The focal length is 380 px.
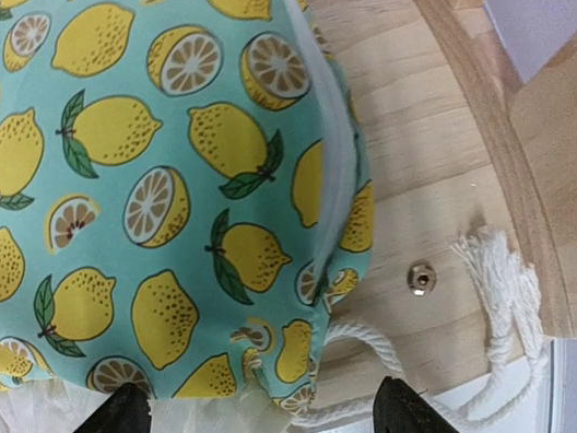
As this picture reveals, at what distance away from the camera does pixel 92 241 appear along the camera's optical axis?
0.09 meters

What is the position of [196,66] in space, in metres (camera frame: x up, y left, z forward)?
(0.040, 0.024, 0.092)

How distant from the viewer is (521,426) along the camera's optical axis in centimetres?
21.8

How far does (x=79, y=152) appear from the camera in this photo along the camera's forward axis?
92mm

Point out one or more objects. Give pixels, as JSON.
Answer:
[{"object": "white cord", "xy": [498, 290]}]

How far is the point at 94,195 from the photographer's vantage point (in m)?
0.09

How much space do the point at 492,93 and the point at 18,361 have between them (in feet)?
0.69

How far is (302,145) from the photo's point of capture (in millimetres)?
98

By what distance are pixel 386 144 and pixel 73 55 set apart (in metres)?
0.12

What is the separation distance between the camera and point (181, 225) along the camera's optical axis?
9.7cm

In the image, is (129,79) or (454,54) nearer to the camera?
(129,79)

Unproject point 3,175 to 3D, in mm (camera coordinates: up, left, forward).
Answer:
(12, 86, 90)

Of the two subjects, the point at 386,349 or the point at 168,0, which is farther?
the point at 386,349

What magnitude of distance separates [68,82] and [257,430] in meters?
0.12

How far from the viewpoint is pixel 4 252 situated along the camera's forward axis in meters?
0.09

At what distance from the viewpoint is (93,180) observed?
0.305 ft
